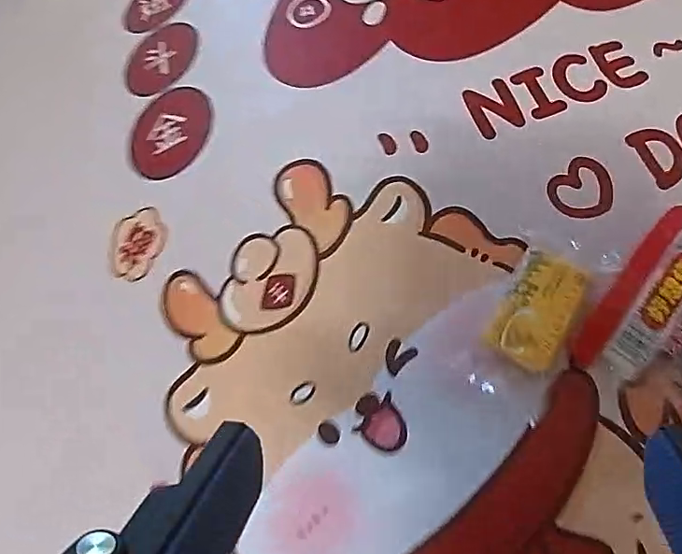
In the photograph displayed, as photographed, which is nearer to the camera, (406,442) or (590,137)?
(406,442)

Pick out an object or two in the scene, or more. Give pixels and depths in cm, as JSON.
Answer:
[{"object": "tablecloth", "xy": [75, 227], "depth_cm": 29.9}]

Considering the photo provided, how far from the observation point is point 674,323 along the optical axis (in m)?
0.183

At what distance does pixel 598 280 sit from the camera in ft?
0.674

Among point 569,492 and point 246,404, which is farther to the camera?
point 246,404

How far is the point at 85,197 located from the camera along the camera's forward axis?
30.5 centimetres

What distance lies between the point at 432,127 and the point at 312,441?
5.86 inches

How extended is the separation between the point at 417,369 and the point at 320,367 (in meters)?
0.039

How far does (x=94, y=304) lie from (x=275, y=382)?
0.366 feet

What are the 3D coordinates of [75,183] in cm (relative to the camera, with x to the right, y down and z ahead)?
(-16.0, -5.4, 31.3)

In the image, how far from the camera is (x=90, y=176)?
311 mm

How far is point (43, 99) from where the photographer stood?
0.360m

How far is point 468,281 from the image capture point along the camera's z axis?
0.225 meters

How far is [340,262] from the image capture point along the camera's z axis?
0.802 feet

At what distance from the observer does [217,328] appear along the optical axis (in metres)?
0.249

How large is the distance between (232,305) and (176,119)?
123 mm

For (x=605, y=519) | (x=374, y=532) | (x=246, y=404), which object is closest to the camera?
(x=605, y=519)

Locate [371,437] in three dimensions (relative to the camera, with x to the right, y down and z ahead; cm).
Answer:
(1.0, 6.1, 21.3)
